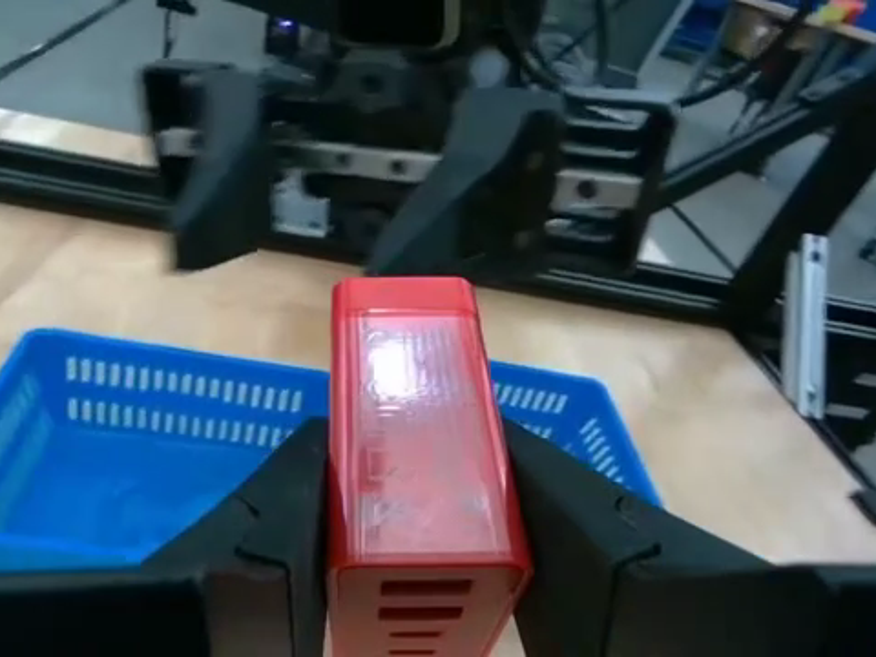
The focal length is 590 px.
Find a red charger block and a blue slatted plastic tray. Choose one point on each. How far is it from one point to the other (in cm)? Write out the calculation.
Red charger block: pixel (427, 544), depth ≈ 7.6 cm
Blue slatted plastic tray: pixel (119, 429), depth ≈ 30.7 cm
Offset across the image ≈ 13.2 cm
Depth offset = 30.7 - 7.6 = 23.1 cm
Straight-line distance = √(offset across the image² + depth offset²) = √(13.2² + 23.1²) = 26.6 cm
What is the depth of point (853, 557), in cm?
35.4
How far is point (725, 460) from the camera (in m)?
0.40
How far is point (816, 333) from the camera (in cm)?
47.9
